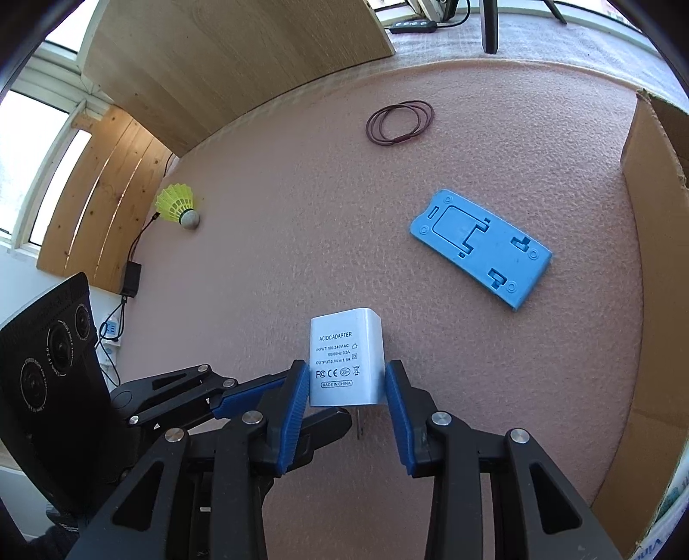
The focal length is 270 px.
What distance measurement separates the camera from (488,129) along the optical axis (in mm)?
135

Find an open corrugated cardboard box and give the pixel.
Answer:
(650, 224)

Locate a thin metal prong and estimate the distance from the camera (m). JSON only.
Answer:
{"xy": [358, 424], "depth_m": 0.141}

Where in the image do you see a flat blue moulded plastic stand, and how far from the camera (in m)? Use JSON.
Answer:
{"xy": [482, 246], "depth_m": 0.122}

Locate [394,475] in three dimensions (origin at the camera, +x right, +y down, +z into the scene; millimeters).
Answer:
(27, 99, 123)

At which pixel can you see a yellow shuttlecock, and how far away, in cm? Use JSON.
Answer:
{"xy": [179, 207], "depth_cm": 29.3}

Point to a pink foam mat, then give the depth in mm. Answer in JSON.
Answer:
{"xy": [267, 267], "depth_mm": 209}

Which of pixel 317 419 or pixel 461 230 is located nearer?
pixel 317 419

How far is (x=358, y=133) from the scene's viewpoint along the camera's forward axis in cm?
19.4

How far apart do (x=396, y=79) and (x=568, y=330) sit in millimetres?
254

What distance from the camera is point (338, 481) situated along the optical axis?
5.44 inches

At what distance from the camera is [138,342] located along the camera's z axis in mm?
362

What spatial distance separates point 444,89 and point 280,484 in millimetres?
340

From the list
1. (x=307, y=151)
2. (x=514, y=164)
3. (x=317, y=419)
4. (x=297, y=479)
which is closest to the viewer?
(x=317, y=419)

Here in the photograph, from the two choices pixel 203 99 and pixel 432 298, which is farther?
pixel 203 99

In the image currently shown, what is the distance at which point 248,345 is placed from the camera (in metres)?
0.20

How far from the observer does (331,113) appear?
0.22 meters

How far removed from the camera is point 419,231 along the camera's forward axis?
14.4cm

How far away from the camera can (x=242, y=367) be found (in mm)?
201

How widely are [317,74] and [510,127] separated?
26.5 centimetres

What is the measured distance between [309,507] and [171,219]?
1.241 feet

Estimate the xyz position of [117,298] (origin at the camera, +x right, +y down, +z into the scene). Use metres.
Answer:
(-0.566, -0.001, 0.479)
